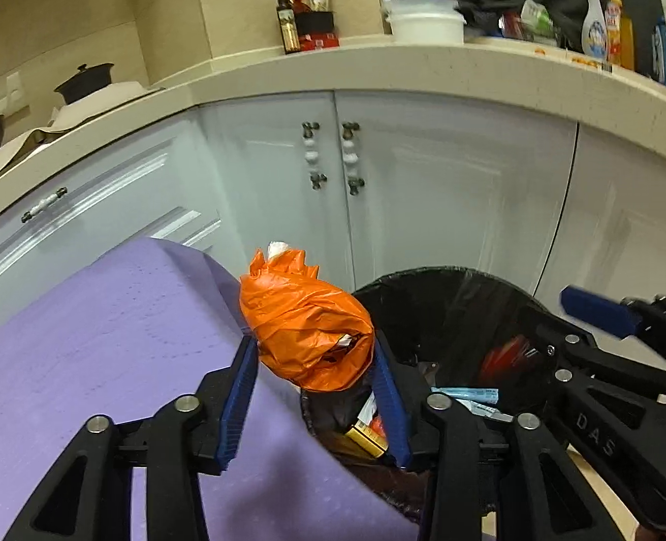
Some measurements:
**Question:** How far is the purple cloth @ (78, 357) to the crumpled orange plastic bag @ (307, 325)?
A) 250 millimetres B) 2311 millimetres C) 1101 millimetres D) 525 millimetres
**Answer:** A

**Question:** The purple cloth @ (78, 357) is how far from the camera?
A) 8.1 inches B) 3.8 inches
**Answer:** A

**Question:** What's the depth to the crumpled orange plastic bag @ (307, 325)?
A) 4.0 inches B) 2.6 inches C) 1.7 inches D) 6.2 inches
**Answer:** A

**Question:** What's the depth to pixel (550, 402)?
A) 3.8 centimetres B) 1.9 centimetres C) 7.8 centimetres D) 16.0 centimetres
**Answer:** C

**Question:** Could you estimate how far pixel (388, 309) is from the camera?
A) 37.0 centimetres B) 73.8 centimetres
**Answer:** A

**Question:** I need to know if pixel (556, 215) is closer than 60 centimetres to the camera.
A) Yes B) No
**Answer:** A

